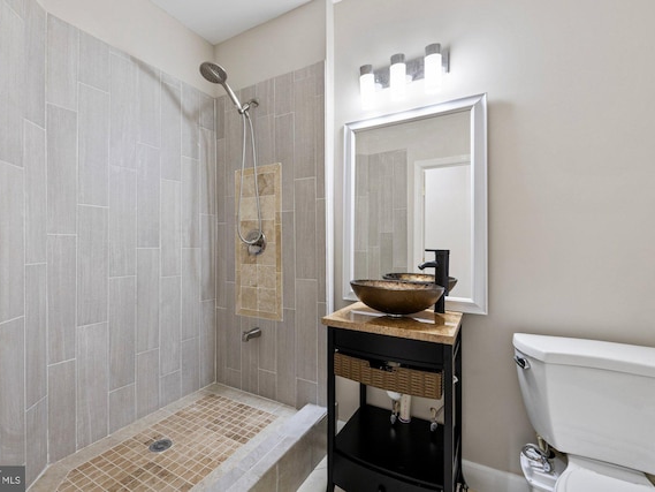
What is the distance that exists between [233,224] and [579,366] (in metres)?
1.99

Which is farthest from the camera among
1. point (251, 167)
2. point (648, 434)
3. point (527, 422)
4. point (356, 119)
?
point (251, 167)

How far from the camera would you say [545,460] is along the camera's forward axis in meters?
1.25

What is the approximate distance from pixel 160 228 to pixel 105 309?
21.6 inches

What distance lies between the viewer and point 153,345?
1886 mm

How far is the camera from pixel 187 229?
2096 millimetres

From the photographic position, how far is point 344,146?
1.83 meters

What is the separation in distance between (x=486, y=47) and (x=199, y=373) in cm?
253

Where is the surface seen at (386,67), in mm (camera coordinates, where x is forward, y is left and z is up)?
(1721, -312, 962)

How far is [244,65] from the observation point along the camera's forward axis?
7.23 ft

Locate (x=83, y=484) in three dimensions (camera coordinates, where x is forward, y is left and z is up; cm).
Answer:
(132, 106, -103)

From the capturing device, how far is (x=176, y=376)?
2.02 meters

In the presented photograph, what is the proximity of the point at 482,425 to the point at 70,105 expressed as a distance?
8.19 ft

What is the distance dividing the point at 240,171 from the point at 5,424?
171cm

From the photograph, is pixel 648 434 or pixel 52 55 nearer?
pixel 648 434

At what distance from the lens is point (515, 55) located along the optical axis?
4.71 feet

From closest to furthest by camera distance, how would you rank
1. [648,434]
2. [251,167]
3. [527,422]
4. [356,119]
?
[648,434]
[527,422]
[356,119]
[251,167]

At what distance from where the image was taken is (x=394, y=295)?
4.30 ft

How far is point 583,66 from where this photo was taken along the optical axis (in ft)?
4.34

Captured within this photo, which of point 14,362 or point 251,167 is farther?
point 251,167

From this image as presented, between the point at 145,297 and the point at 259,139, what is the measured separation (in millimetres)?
1229

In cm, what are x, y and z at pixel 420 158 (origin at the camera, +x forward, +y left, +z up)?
(164, -47, 45)
